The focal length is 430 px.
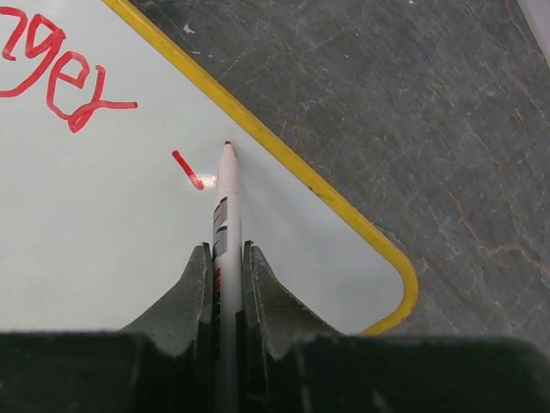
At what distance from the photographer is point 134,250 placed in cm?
22.1

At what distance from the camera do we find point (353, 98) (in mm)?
420

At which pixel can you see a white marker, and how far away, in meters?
(226, 224), 0.141 meters

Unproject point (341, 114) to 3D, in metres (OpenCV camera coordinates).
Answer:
(0.062, -0.088, 0.416)

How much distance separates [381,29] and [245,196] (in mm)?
316

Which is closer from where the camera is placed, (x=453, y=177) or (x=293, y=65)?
(x=293, y=65)

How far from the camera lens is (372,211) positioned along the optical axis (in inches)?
16.54

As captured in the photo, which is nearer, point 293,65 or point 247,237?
point 247,237

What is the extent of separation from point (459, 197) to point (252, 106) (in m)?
0.229

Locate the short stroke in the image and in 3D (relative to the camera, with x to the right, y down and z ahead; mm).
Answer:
(187, 169), at (-41, -17, 195)

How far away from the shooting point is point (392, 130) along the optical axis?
0.430 meters

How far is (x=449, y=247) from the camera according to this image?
0.442 metres

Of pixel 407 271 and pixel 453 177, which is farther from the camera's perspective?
pixel 453 177

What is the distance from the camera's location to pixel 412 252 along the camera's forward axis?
0.430m

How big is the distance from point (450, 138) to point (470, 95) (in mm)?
52

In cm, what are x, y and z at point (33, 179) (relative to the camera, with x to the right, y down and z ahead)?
(-12.8, -1.4, 21.4)

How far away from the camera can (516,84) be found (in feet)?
1.557

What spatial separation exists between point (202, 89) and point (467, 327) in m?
0.386

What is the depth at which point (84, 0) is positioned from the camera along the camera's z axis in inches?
6.70
